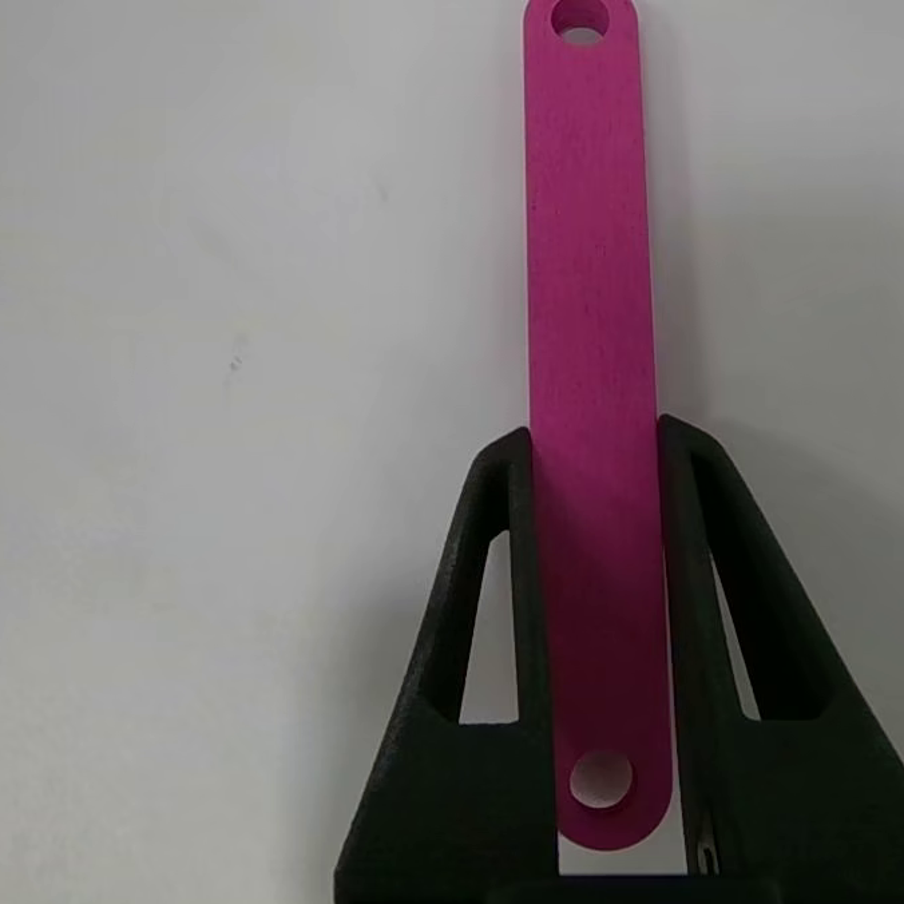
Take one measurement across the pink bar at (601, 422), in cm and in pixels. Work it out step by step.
Real size ≈ 1.7 cm
Endpoints: (531, 426), (655, 420)
Apparent size = √((655 − 531)² + (426 − 420)²) = 124 px
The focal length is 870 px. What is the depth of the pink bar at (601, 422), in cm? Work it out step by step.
Depth = focal length × real size ÷ apparent size = 870 × 1.7 ÷ 124 = 11.9 cm
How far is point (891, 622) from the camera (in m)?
0.126
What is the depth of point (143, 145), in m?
0.148
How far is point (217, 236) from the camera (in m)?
0.144
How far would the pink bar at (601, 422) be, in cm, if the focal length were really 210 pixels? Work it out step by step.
Depth = focal length × real size ÷ apparent size = 210 × 1.7 ÷ 124 = 2.9 cm
